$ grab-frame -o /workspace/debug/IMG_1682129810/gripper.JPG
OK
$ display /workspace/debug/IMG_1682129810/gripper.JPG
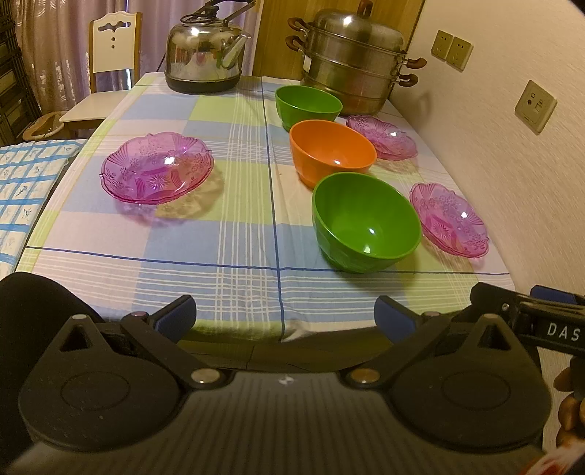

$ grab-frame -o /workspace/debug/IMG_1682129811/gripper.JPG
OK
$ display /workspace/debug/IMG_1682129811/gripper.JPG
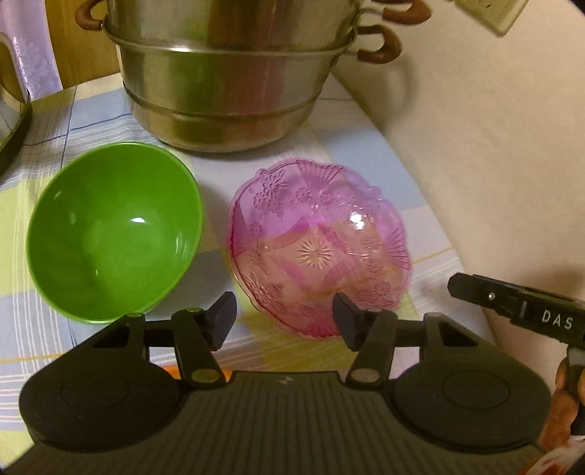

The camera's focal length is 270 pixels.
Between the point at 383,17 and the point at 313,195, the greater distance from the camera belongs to the point at 313,195.
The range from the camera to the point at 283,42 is 18.7 centimetres.
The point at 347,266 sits 27.5 centimetres from the camera.
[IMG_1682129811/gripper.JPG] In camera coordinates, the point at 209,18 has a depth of 15.2 centimetres.
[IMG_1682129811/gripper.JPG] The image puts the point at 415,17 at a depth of 17.5 centimetres.
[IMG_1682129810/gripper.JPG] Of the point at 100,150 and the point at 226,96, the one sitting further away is the point at 226,96.
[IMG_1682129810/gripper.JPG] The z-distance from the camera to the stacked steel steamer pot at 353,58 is 54.7 centimetres.
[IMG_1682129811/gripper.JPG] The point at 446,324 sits 8.2 centimetres from the camera.
